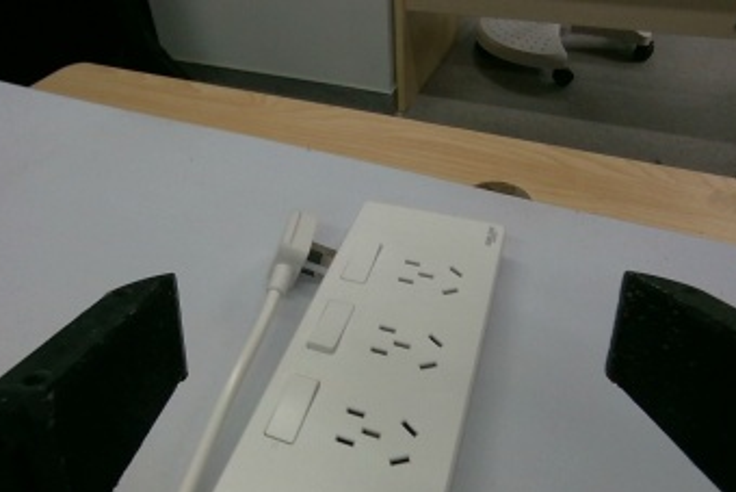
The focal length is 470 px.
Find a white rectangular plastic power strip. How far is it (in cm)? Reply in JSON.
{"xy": [343, 456], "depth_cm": 18.6}
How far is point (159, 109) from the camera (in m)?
0.479
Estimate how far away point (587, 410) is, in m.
0.216
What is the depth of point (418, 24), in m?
1.517
